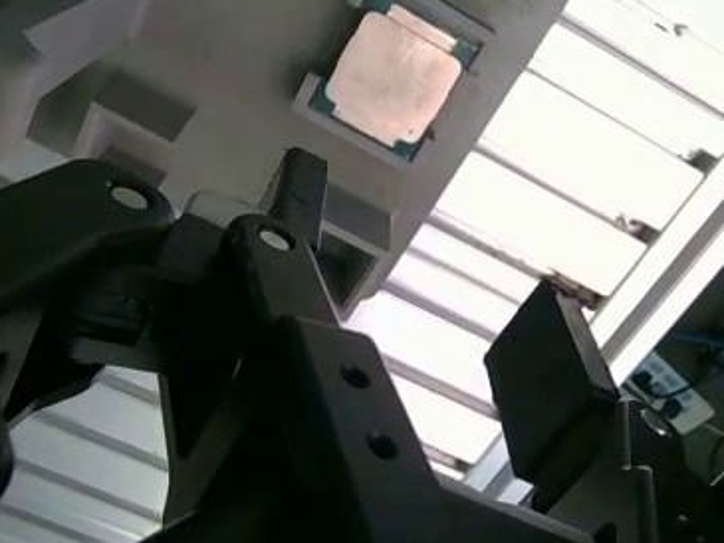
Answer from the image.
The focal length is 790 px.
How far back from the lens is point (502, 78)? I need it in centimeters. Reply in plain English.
Somewhere near 32 cm.
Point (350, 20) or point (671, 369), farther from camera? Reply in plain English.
My answer is point (671, 369).
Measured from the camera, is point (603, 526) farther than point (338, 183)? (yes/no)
no
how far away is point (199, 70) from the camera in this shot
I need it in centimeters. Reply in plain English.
About 32 cm.
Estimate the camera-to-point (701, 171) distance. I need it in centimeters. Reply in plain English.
About 34 cm.
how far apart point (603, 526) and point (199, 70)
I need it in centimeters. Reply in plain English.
Somewhere around 27 cm.
